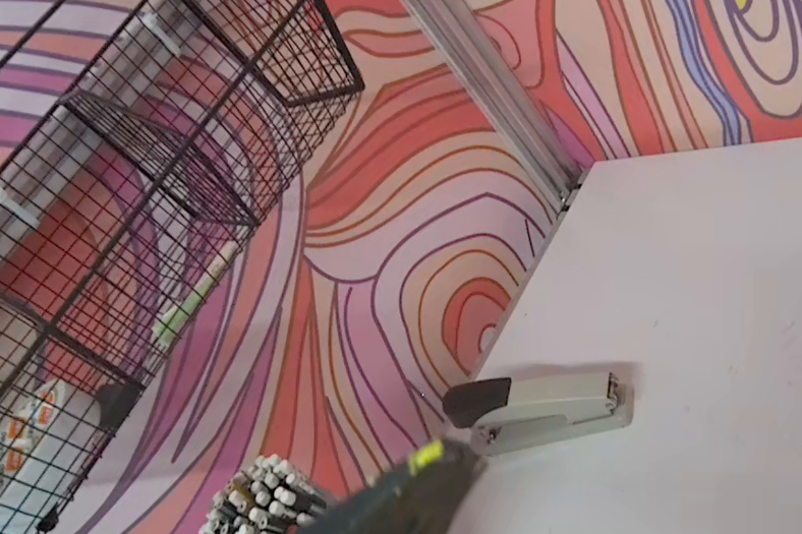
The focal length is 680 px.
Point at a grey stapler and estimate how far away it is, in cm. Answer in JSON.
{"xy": [528, 412], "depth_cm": 53.2}
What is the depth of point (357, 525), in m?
0.118
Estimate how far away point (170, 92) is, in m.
0.516
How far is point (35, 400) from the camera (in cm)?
43.7
